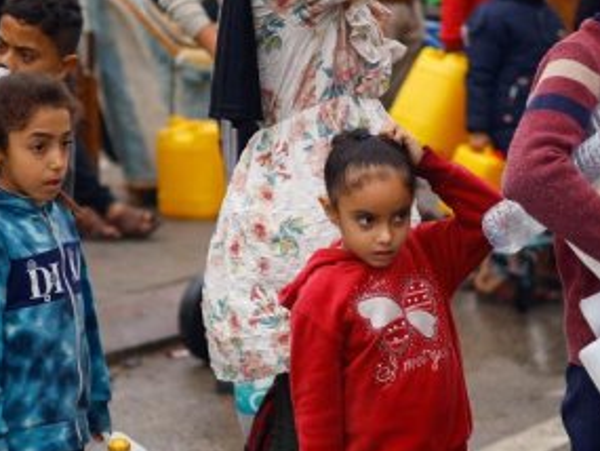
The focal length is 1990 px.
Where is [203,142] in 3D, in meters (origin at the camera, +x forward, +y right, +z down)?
(9.97, -0.49, -0.42)

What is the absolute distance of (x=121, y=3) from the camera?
10.4 metres

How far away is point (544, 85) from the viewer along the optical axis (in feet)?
12.8

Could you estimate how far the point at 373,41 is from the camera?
4.70m

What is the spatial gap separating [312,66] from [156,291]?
3.85 metres

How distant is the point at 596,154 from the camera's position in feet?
12.6

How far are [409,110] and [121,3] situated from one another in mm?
2199

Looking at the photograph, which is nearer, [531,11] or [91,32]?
[531,11]

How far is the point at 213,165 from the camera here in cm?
992

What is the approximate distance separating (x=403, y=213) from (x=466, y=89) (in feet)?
15.4

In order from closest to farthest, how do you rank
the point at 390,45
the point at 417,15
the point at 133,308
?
the point at 390,45 < the point at 133,308 < the point at 417,15

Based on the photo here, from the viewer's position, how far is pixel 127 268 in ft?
29.0

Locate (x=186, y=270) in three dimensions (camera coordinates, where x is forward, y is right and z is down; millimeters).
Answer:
(8817, -505, 201)

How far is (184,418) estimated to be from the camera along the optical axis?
6.87 metres

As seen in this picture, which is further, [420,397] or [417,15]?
[417,15]

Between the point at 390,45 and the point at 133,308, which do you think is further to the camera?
the point at 133,308

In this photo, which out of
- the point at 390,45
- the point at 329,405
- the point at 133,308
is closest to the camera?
the point at 329,405

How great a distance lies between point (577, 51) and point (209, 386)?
11.7ft

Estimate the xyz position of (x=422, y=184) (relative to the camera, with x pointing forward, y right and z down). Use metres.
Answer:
(4.41, 0.27, -0.09)

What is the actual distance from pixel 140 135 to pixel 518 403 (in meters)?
3.83

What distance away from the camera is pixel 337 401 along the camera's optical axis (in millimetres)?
3976

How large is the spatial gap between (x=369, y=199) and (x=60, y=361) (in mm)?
850

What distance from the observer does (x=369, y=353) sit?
156 inches
